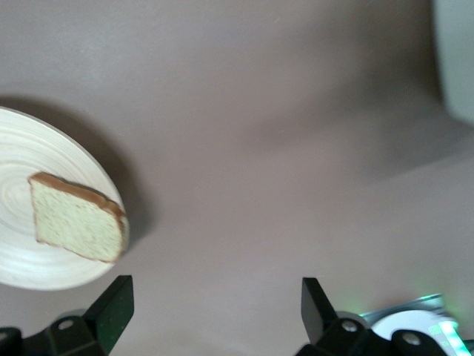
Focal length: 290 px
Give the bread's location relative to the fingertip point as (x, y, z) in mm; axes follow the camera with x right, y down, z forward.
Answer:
(-219, -3, 239)
